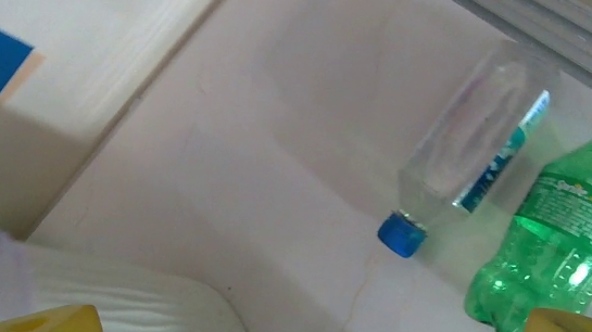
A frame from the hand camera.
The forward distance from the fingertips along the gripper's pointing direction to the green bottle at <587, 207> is 12.7 cm.
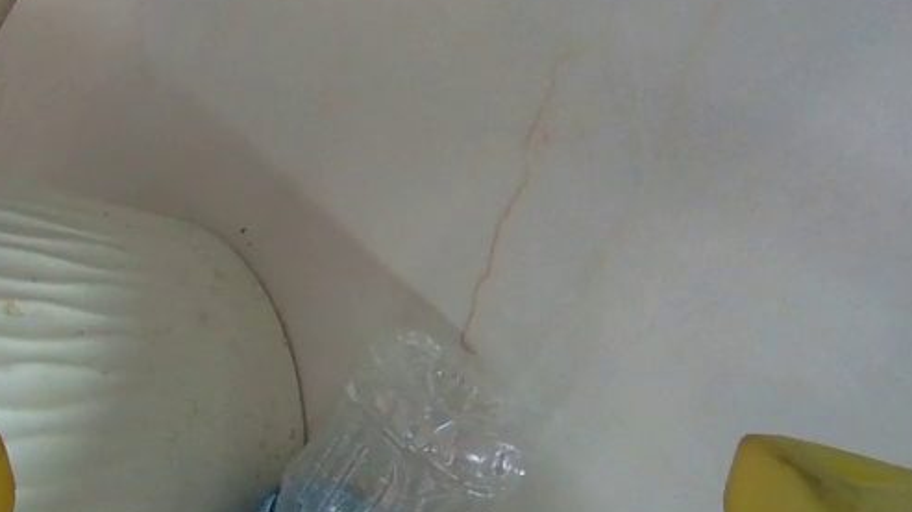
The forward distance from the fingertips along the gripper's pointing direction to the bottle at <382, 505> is 7.8 cm.
